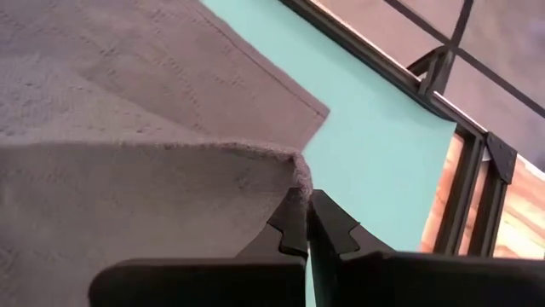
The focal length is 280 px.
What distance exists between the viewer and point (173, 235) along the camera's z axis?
0.261 meters

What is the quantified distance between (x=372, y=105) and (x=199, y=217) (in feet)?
0.873

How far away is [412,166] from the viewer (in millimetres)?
365

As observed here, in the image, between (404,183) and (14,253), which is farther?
(404,183)

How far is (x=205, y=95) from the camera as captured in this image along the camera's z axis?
318mm

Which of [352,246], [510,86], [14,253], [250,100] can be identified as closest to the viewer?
[352,246]

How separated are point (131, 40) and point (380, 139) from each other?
1.069ft

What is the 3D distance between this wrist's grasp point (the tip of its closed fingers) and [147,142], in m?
0.219

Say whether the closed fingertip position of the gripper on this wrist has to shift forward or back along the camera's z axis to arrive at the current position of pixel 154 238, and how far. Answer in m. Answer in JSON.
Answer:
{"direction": "forward", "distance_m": 0.149}

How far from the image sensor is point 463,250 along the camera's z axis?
0.351m

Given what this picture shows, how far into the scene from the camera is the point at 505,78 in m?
1.491

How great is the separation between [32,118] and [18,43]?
0.271 ft

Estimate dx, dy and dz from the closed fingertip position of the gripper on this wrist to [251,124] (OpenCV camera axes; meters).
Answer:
(-0.036, -0.054, 0.215)

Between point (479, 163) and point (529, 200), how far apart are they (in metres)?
0.106

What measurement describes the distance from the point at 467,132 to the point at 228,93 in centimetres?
34.5

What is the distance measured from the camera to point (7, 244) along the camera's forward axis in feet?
0.760

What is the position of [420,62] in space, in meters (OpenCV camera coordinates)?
(0.229, -0.144, 0.429)

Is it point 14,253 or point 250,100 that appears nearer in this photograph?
point 14,253

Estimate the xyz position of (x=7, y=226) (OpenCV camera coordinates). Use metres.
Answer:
(-0.228, 0.061, 0.234)

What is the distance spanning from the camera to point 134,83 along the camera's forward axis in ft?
0.986

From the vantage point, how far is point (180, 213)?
26.6 centimetres

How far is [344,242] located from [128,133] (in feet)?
0.885

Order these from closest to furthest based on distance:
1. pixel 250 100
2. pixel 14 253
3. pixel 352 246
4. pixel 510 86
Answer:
pixel 352 246
pixel 14 253
pixel 250 100
pixel 510 86

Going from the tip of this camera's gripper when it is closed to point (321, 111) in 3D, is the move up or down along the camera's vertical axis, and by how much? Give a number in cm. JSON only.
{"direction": "up", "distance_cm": 7.4}

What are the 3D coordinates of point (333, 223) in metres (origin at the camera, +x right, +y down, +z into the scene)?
(0.016, 0.018, 0.075)

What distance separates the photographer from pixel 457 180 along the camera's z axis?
379 millimetres
